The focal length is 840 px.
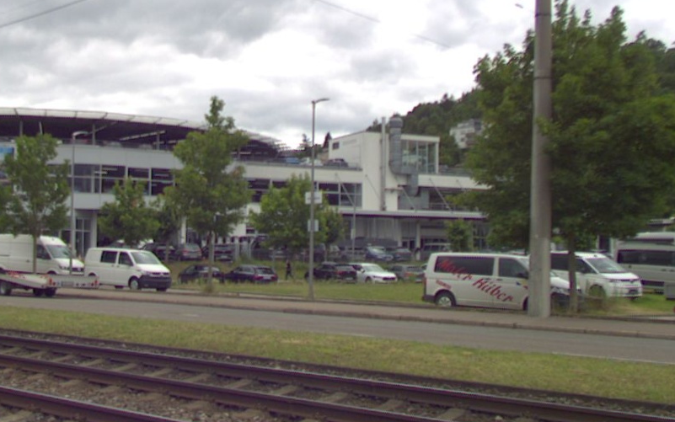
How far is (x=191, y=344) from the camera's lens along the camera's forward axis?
11.3 meters

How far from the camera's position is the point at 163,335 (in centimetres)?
1180

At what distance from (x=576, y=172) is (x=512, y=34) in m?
4.39

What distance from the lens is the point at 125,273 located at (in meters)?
37.4

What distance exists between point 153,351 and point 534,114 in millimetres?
14744

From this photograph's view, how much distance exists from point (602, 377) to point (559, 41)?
15.5 meters

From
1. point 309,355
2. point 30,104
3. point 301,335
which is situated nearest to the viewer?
point 309,355

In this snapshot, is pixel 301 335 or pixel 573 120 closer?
pixel 301 335

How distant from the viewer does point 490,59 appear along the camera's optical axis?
24519 millimetres

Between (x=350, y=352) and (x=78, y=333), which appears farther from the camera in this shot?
(x=78, y=333)

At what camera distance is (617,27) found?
75.0 feet

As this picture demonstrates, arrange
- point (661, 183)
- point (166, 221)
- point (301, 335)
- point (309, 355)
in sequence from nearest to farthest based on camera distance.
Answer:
point (309, 355) < point (301, 335) < point (661, 183) < point (166, 221)

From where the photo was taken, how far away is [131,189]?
46757mm

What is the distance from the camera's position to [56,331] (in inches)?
504

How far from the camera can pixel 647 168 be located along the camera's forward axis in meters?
23.4

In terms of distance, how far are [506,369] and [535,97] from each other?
14598 millimetres

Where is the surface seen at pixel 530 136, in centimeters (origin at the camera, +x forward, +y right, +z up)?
(2352, 493, 188)

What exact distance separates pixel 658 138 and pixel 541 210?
4380mm

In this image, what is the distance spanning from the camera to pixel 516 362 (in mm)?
9696

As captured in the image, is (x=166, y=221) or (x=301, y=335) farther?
(x=166, y=221)

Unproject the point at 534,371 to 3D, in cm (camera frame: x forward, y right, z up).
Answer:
(924, 198, -163)

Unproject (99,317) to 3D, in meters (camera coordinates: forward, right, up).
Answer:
(13.66, -3.99, -1.75)

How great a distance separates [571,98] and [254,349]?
48.2 ft
